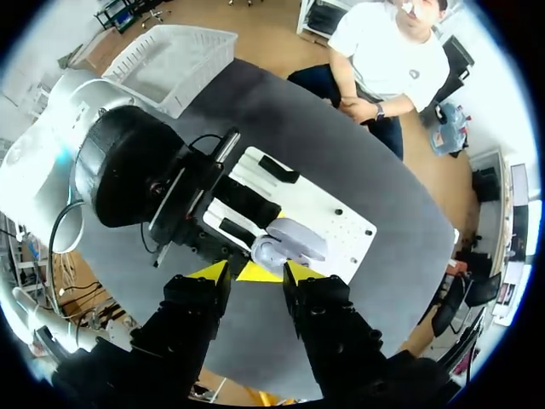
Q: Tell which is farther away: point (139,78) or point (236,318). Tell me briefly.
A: Looks like point (139,78).
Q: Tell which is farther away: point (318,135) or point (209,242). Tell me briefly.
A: Looks like point (318,135).
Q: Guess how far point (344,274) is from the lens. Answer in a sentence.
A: I'd say 29.7 centimeters.
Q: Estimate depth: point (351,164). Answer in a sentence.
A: Point (351,164) sits about 32.7 centimeters away.
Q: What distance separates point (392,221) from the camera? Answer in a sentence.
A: I'd estimate 31.7 centimeters.
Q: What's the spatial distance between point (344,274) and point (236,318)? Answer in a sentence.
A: That's roughly 22.4 centimeters.
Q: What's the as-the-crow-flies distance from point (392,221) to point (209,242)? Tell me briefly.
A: approx 37.3 centimeters
